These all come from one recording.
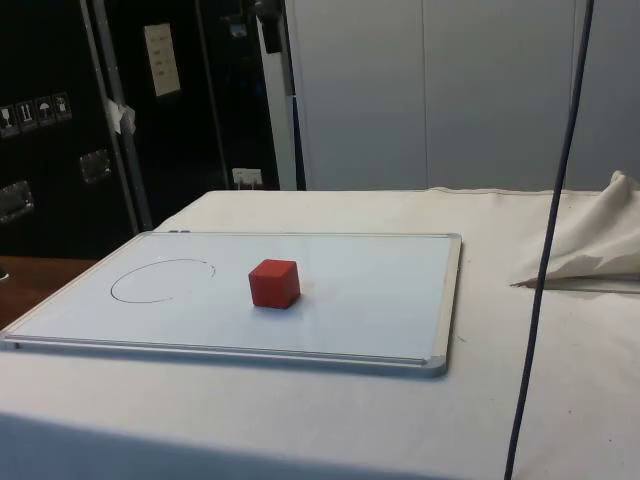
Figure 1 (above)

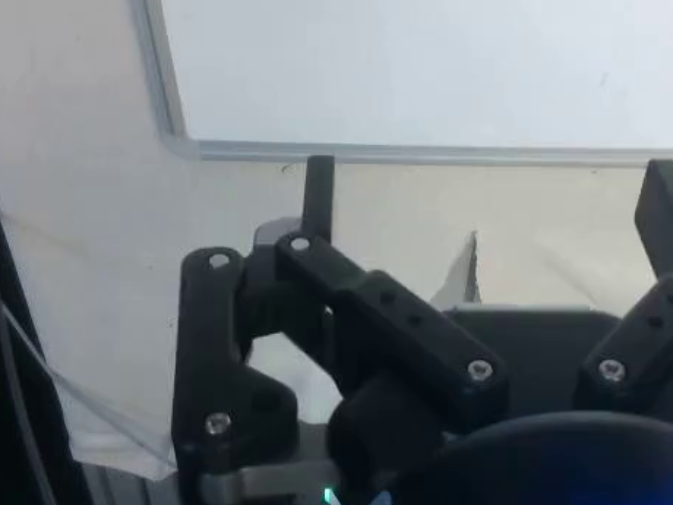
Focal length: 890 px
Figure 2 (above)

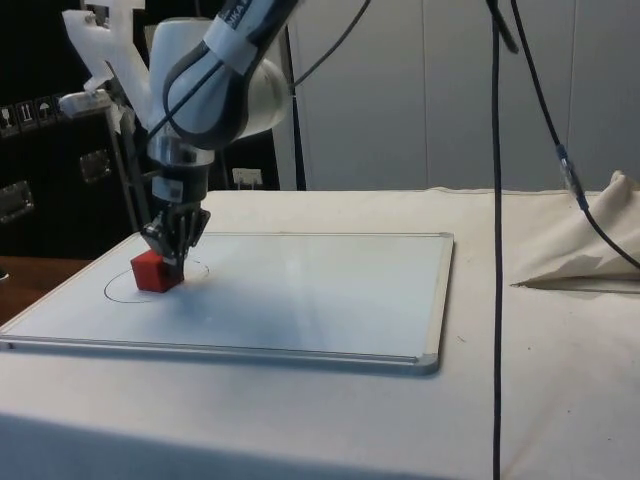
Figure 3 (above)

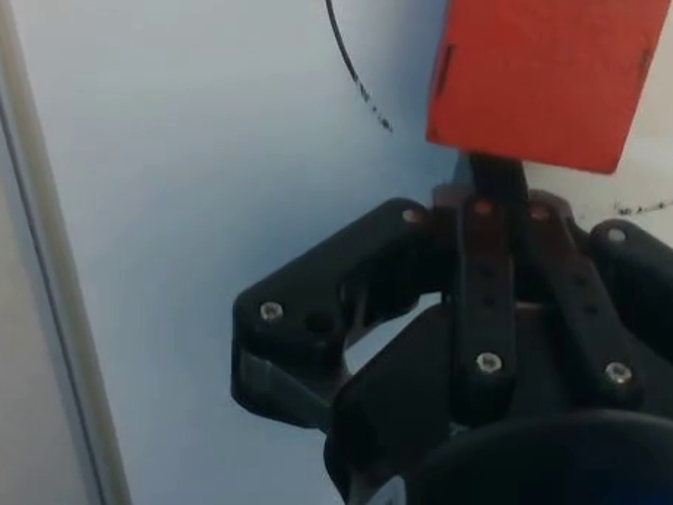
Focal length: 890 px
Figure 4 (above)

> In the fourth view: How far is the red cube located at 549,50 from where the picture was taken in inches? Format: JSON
{"answer_in": 8.0}
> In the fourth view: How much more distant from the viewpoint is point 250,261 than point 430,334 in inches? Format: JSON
{"answer_in": 6.1}
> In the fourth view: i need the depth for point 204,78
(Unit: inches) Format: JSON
{"answer_in": 11.2}
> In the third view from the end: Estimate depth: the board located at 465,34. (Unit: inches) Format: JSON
{"answer_in": 22.4}
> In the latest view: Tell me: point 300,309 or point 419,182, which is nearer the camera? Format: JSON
{"answer": "point 300,309"}
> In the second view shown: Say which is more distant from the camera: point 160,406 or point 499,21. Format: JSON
{"answer": "point 160,406"}
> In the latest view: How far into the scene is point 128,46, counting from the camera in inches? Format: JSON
{"answer_in": 11.2}
